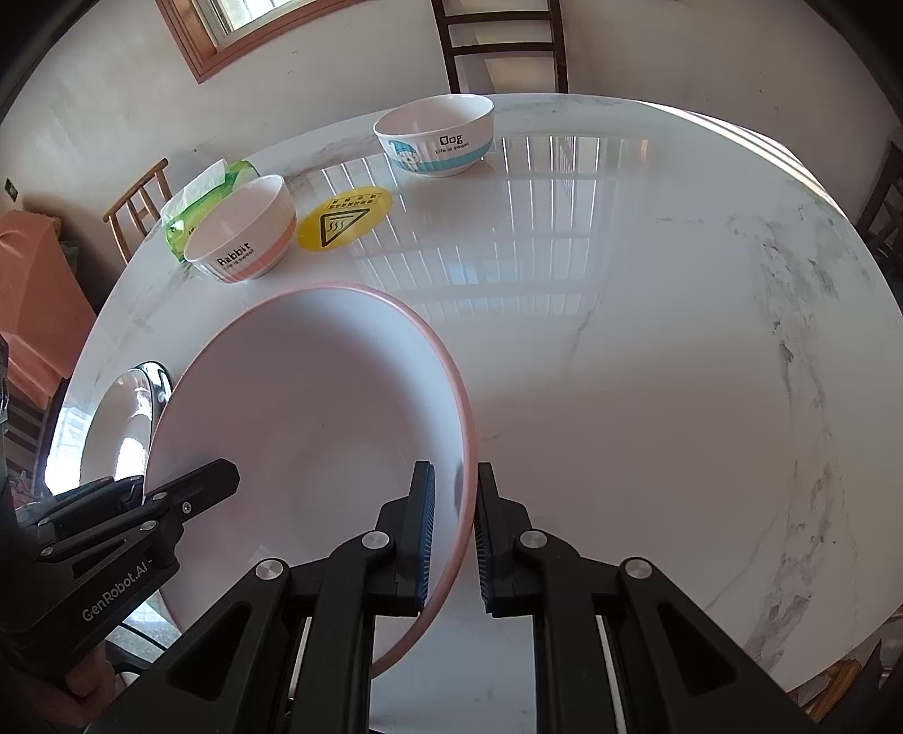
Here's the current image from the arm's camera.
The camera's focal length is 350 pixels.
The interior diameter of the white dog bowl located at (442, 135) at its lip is 10.9 cm.
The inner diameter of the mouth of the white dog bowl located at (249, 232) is 10.7 cm.
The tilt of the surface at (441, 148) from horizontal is 82°.
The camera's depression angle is 59°.
